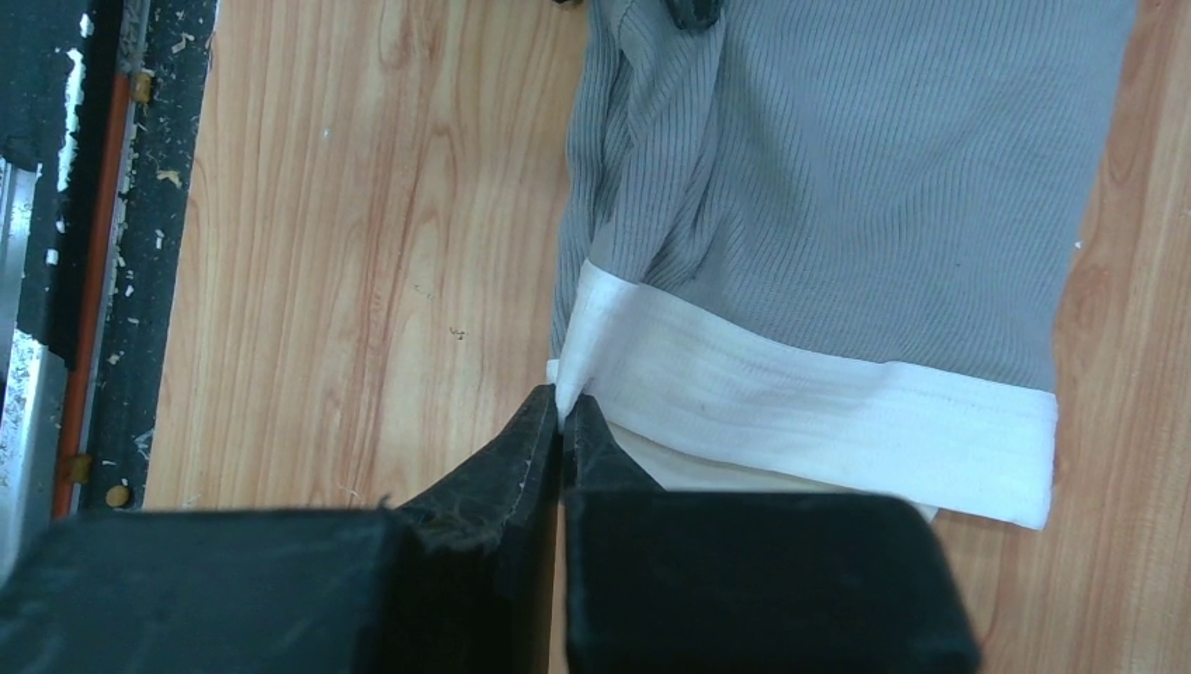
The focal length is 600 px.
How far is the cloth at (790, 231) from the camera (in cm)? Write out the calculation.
Actual size ≈ 13.2 cm
Endpoints: (567, 207), (1070, 262)
Size in the image = √((1070 − 567)² + (262 − 207)²) = 506 px
Distance = focal length × actual size ÷ size in the image = 600 × 13.2 ÷ 506 = 15.7 cm
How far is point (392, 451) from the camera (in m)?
0.18
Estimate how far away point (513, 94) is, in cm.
17.4
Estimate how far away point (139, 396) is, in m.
0.20
